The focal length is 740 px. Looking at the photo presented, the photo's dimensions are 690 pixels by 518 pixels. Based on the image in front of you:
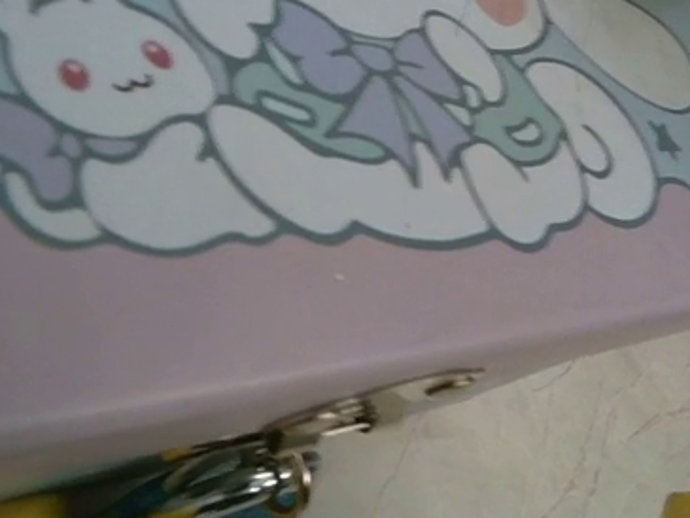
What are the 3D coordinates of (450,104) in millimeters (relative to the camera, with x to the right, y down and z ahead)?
(10, -15, 70)

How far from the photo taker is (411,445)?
0.15 m

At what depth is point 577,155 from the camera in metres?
0.08

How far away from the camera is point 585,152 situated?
0.08 metres

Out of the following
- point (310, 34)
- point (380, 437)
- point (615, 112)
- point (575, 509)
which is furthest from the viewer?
point (575, 509)

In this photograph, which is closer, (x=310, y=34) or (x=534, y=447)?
(x=310, y=34)

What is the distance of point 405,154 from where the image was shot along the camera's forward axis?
6.4cm

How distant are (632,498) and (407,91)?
0.14 m

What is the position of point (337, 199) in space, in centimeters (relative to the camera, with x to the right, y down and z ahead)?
(-0.1, -0.5, 5.7)

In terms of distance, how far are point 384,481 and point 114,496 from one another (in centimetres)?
5.7

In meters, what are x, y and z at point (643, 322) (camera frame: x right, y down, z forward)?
(0.031, 0.007, 0.077)

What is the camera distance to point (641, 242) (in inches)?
3.17

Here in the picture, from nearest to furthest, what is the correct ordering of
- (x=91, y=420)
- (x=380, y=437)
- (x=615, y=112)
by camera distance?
1. (x=91, y=420)
2. (x=615, y=112)
3. (x=380, y=437)

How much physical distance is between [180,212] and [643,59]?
0.250 feet

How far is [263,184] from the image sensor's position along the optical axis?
0.05 m

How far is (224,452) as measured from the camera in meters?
0.08

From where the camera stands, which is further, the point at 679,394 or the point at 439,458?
the point at 679,394

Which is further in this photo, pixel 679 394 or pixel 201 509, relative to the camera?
pixel 679 394

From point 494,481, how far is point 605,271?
0.09m

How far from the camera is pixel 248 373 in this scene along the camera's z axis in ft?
0.15

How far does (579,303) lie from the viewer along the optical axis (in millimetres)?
70
